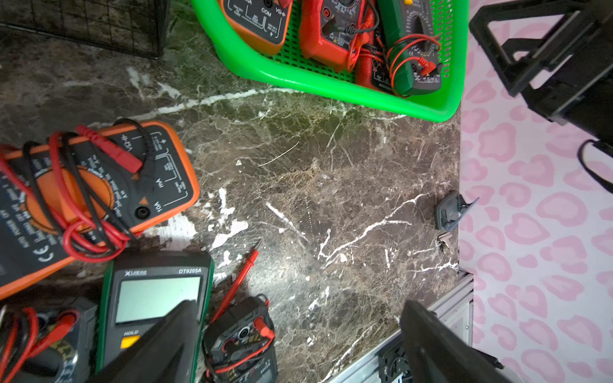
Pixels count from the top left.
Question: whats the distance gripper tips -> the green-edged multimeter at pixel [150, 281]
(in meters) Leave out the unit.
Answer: 0.166

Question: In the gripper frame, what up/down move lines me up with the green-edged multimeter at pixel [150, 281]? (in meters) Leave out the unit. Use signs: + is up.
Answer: -0.065

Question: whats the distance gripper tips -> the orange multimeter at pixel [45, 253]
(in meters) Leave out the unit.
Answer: 0.177

